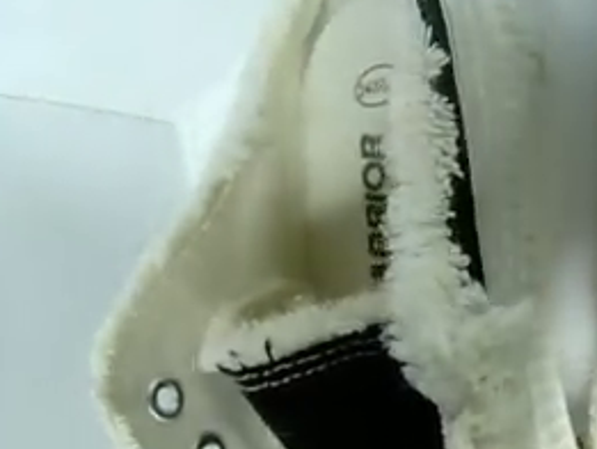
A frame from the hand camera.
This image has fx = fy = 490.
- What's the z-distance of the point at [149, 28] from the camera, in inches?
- about 6.7 inches
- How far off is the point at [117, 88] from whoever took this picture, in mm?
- about 195 millimeters
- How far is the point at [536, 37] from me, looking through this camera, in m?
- about 0.140 meters
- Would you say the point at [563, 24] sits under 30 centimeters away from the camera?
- yes
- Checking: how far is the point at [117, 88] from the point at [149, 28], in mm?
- about 35 millimeters
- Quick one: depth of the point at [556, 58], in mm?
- about 137 millimeters
